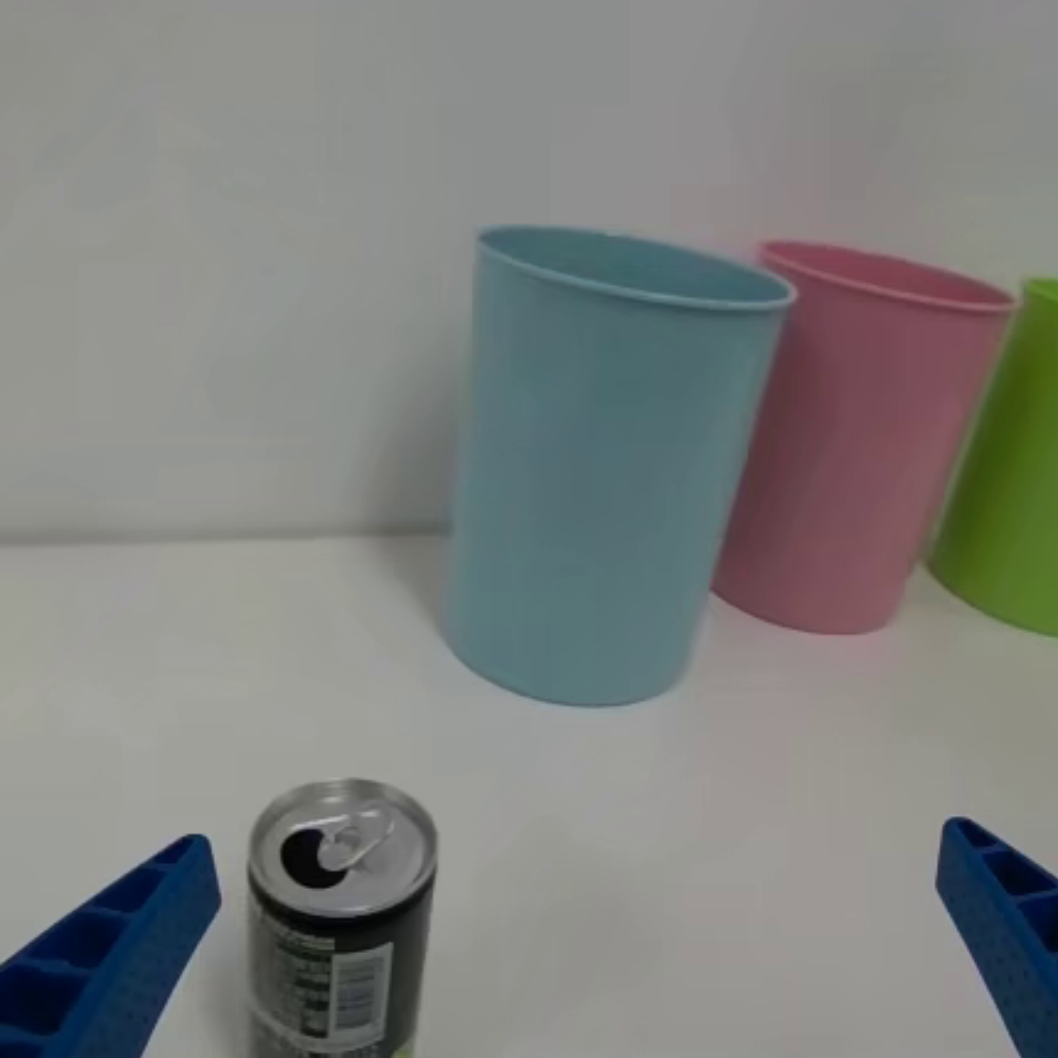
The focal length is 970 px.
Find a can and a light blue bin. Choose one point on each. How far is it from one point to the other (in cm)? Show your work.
Can: at (338, 899), depth ≈ 25.4 cm
Light blue bin: at (608, 421), depth ≈ 44.2 cm
Offset across the image ≈ 17.4 cm
Depth offset = 44.2 − 25.4 = 18.8 cm
Straight-line distance = √(offset across the image² + depth offset²) = √(17.4² + 18.8²) = 25.6 cm
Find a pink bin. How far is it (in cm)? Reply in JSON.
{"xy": [862, 417], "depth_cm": 56.6}
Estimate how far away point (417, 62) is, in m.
0.529
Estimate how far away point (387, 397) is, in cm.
61.3
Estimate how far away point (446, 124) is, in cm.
54.9
